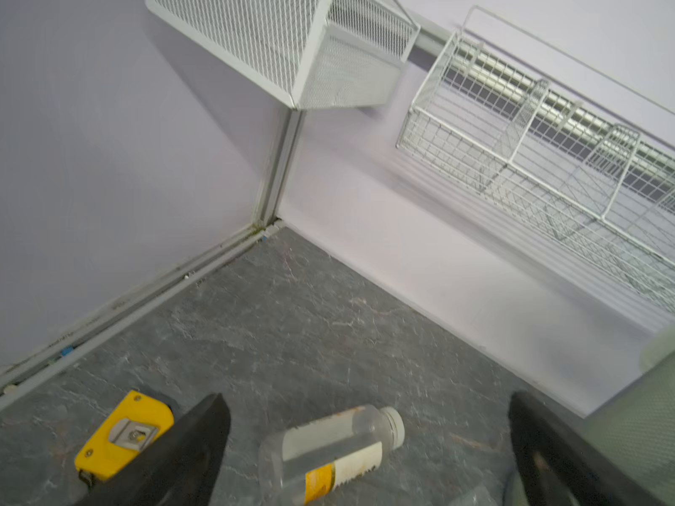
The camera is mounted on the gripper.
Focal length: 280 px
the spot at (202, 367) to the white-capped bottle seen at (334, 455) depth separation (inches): 2.8
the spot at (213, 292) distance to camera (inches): 16.5
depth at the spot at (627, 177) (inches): 14.5
